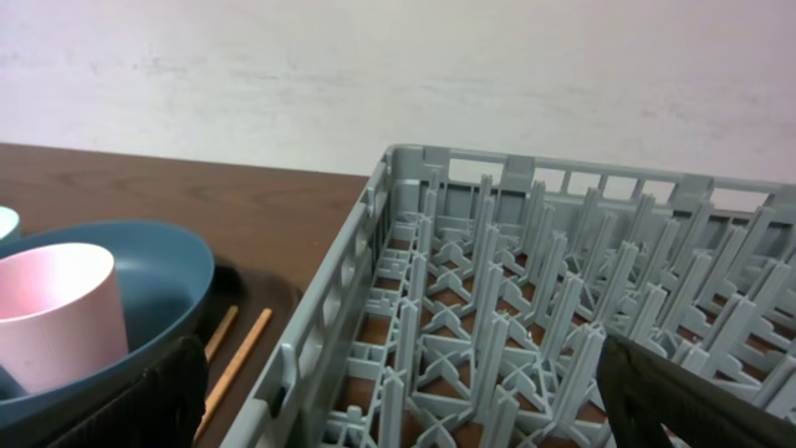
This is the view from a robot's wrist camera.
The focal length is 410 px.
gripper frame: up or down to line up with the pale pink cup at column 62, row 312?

down

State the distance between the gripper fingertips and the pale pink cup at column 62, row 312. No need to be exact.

around 23 centimetres

